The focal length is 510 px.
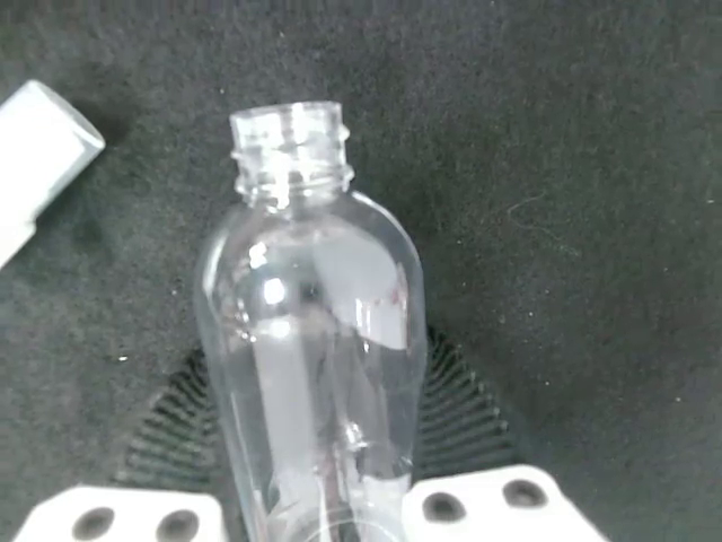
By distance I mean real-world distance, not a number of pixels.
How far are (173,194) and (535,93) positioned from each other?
88 mm

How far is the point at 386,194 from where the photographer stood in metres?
0.122

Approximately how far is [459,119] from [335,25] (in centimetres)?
3.5

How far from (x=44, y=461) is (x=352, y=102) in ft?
0.379

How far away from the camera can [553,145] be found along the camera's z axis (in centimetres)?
12.5

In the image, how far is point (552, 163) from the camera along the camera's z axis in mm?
126

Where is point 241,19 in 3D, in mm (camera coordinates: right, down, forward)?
(-28, -55, 112)

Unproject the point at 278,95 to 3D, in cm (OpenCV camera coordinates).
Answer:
(-2.1, -4.0, 11.6)

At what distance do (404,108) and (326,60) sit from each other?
0.068ft

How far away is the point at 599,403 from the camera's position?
14.0 cm

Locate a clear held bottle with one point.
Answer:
(311, 294)

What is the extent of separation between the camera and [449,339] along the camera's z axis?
0.129 m

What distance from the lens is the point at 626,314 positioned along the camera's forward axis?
0.135 meters

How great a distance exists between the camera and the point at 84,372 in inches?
4.83

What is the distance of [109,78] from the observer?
111 millimetres
